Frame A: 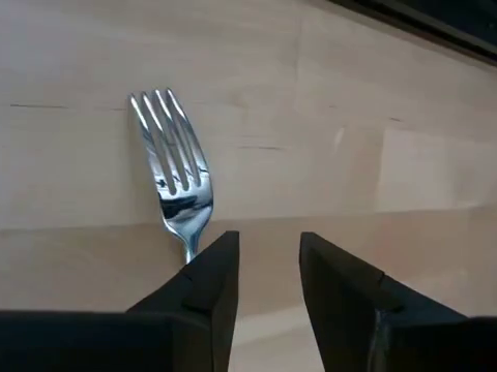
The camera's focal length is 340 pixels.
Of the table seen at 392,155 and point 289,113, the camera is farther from the table seen at 392,155.
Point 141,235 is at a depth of 12.1 cm.
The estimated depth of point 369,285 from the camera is 7.0 cm.
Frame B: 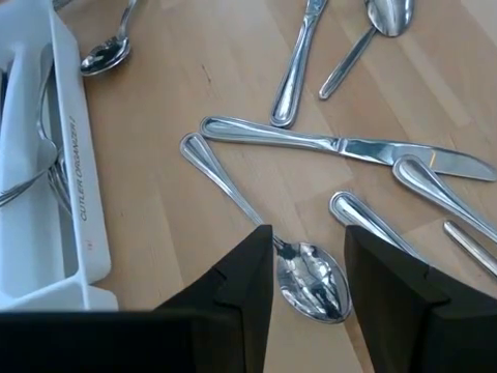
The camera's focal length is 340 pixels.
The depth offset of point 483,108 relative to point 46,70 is -10.2 cm.
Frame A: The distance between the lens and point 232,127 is 13.6 cm.
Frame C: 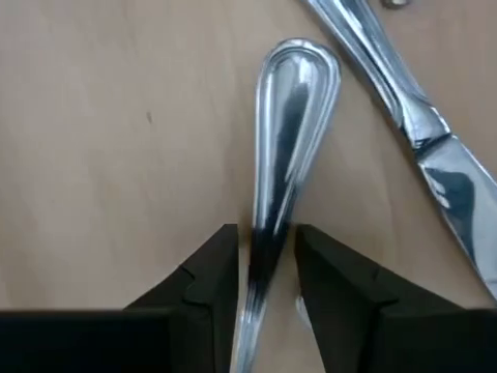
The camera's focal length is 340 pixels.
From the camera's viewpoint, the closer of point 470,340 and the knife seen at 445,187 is point 470,340.
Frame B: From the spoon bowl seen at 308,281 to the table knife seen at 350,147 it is 10.2 cm.
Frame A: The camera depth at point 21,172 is 9.8 cm.
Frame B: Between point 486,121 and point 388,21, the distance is 11.3 cm.
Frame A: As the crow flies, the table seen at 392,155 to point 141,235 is 14.8 cm.
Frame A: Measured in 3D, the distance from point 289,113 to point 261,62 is 2.6 cm.
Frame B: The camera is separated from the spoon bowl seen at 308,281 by 20.2 cm.
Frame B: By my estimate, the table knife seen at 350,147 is 24.1 cm from the camera.
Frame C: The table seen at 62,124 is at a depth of 11.2 cm.
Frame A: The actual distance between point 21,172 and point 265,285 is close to 11.1 cm.
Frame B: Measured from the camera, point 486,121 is 22.6 cm away.
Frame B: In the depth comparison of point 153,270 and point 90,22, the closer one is point 153,270.
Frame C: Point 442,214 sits 10.7 cm from the camera.
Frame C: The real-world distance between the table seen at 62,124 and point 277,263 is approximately 8.6 cm.
